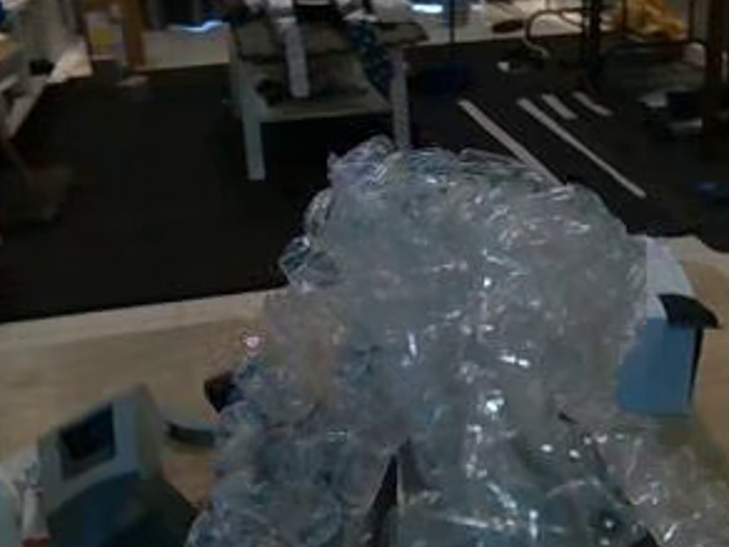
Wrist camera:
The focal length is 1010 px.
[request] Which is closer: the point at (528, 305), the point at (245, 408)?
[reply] Closer: the point at (528, 305)
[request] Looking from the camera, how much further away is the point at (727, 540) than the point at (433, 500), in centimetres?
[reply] Estimated 3.1 centimetres.
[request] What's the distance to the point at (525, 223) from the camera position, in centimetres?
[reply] About 12.5 centimetres from the camera.
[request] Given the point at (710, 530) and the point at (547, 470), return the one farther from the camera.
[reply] The point at (710, 530) lies farther out.
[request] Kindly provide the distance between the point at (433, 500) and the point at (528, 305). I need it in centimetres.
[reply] It comes to 3.3 centimetres.
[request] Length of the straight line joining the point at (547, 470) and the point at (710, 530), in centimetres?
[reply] 3.9 centimetres or so.
